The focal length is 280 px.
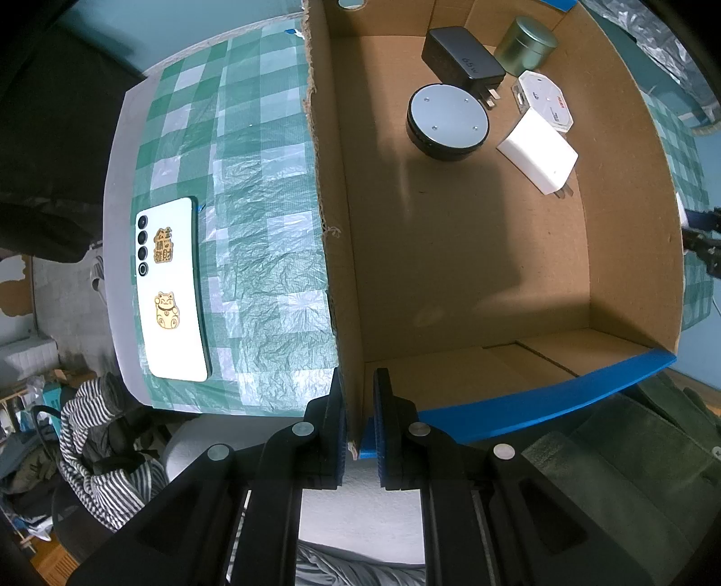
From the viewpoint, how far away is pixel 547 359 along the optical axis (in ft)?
0.501

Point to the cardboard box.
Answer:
[631,226]

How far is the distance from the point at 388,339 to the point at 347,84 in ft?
0.687

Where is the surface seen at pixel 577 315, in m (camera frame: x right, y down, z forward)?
(0.198, 0.010, 0.193)

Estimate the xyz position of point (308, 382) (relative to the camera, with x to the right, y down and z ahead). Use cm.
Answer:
(-3.9, 6.2, 21.0)

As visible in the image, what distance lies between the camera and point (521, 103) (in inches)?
6.44

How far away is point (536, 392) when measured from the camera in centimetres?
11.1

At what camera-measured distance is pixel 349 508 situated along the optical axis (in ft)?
1.550

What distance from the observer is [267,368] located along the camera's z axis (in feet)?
0.686

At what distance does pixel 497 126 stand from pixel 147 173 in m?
0.322

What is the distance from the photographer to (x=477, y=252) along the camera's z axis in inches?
7.51

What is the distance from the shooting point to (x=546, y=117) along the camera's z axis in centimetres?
15.2

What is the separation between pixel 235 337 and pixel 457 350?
0.175 meters

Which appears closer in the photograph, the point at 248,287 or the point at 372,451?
the point at 372,451

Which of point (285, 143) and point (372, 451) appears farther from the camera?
point (285, 143)

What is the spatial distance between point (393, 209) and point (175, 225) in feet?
0.592

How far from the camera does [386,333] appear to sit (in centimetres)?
19.9

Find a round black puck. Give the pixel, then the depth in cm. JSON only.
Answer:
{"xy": [448, 121], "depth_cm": 15.1}
